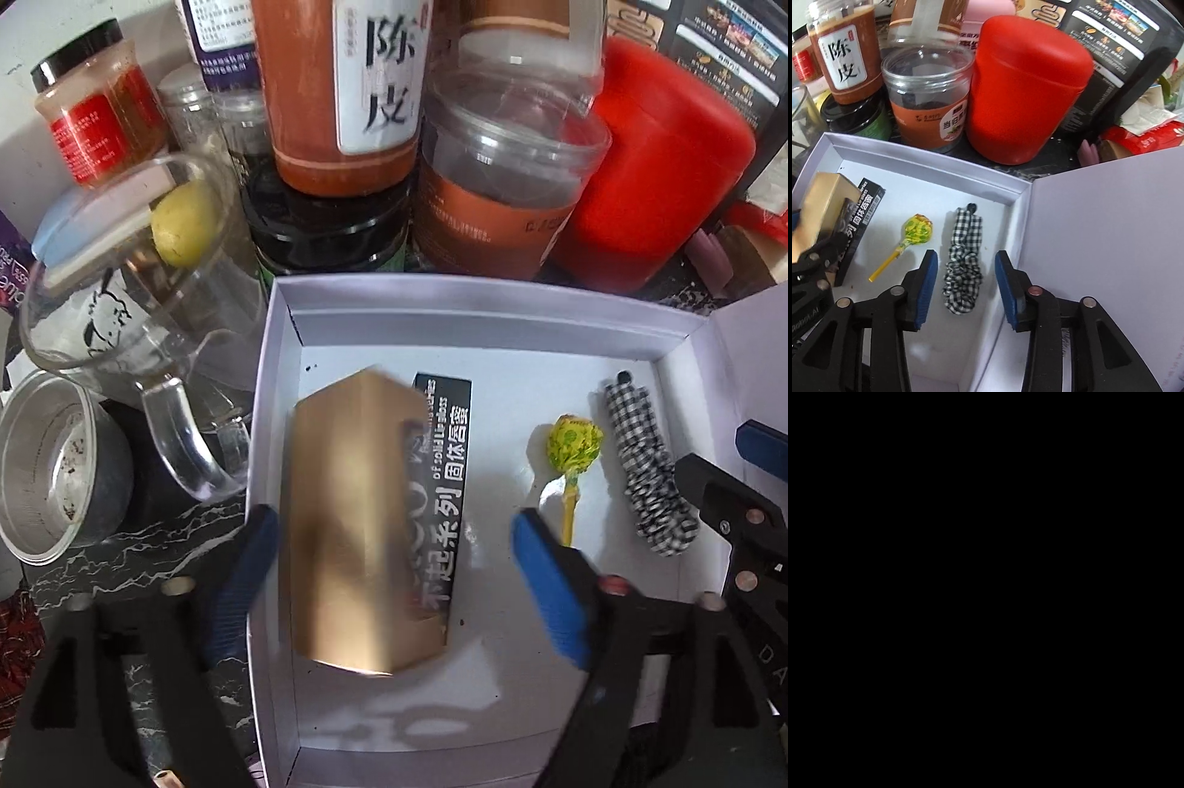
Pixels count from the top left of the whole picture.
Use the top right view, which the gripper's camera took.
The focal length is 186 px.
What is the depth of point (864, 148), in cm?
16.3
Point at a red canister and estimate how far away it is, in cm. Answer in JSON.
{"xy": [1027, 90], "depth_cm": 11.5}
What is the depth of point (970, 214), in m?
0.172
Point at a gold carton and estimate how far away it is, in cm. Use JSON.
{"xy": [819, 205], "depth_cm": 12.2}
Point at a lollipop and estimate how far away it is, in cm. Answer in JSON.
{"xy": [917, 230], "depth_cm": 16.0}
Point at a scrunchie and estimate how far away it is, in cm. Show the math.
Position in the image: (962, 256)
Endpoints: (948, 256), (979, 261)
Size in the image = sqrt((979 - 948)**2 + (261 - 256)**2) = 31 px
True size ~ 2.7 cm
Depth = focal length * true size / size in the image = 186 * 2.7 / 31 = 16.2 cm
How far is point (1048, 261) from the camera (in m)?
0.108
